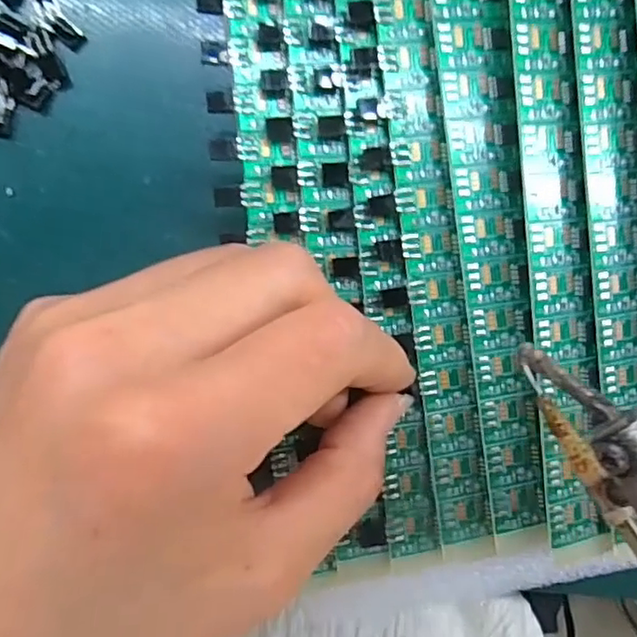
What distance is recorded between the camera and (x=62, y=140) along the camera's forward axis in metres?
0.170

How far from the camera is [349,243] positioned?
160mm

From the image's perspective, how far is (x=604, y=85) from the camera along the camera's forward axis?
14.2 cm

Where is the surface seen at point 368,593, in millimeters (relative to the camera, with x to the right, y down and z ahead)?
(28, 151, 330)

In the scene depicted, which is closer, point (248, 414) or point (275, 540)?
point (248, 414)

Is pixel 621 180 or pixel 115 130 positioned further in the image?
pixel 115 130

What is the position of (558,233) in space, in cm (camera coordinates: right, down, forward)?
(6.1, -2.2, 14.8)

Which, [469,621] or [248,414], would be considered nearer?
[248,414]

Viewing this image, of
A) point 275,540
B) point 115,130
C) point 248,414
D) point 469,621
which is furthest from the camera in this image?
point 469,621

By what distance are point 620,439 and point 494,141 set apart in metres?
0.080

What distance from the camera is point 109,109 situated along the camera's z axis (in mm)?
171

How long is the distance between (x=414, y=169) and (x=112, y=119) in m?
0.086

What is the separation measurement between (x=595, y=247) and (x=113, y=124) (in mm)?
134

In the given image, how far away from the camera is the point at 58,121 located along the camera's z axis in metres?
0.170

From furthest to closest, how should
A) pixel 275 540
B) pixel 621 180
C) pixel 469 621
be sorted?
pixel 469 621
pixel 621 180
pixel 275 540

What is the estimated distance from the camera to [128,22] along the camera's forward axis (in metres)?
0.168

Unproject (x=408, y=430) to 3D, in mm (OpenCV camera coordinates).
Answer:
(25, 31, 163)

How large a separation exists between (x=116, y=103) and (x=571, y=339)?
139 millimetres

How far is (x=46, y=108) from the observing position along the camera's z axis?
169 mm

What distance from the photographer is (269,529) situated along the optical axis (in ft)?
0.387

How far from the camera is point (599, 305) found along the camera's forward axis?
14.7 cm

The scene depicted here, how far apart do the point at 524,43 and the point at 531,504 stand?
117mm
